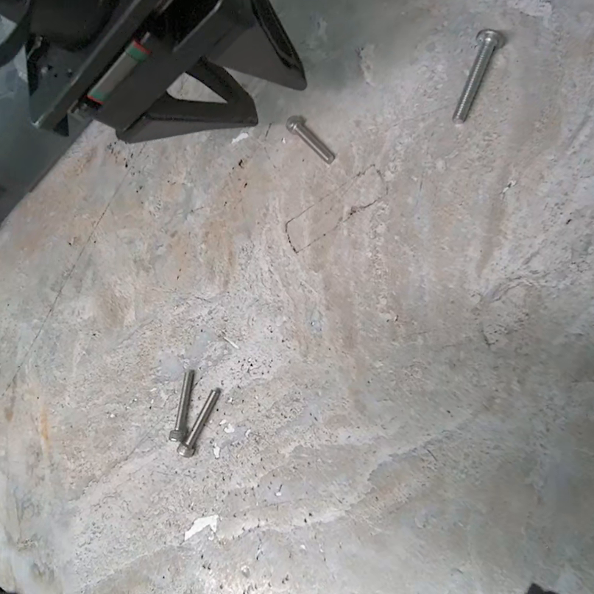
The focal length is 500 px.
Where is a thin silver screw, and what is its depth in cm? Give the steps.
Pixel: (190, 443)
Endpoints: (183, 455), (220, 392)
Apparent span = √((220 − 183)² + (455 − 392)²) = 73 px
Physical span ≈ 3.6 cm
Depth = focal length × physical span / apparent span = 500 × 3.6 / 73 = 24.7 cm
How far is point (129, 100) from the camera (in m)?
0.19
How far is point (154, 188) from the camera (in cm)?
32.3
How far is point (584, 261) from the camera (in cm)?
18.8
